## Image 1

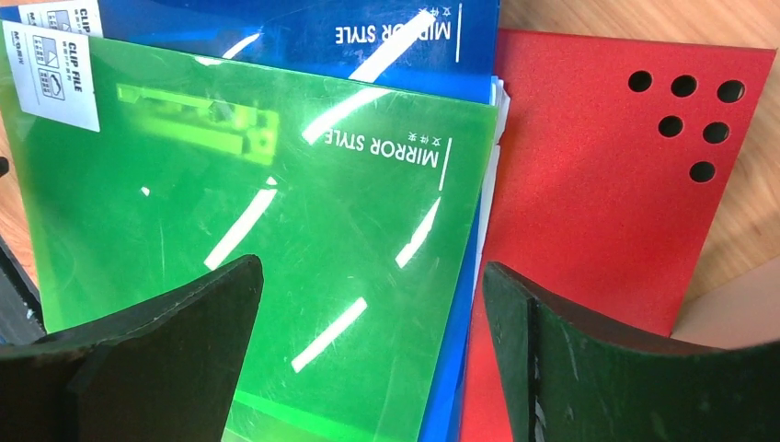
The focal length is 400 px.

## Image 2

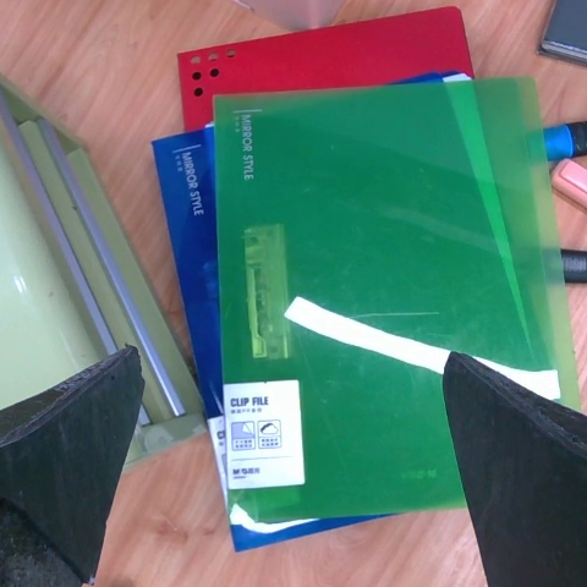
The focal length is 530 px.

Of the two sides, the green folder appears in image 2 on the right.
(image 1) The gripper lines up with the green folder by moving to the left.
